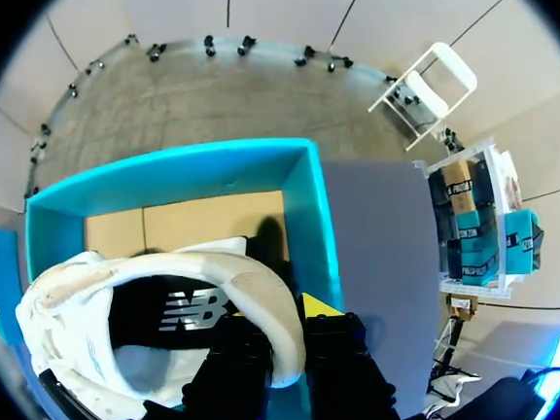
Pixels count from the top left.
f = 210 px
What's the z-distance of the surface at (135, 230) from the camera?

Depth: 9.8 in.

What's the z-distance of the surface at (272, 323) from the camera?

Depth: 3.0 in.

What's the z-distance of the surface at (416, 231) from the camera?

Depth: 13.0 in.

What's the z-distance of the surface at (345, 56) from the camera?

Depth: 50.7 in.

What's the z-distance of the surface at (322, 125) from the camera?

Depth: 48.3 in.

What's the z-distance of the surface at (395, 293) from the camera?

Depth: 11.8 in.

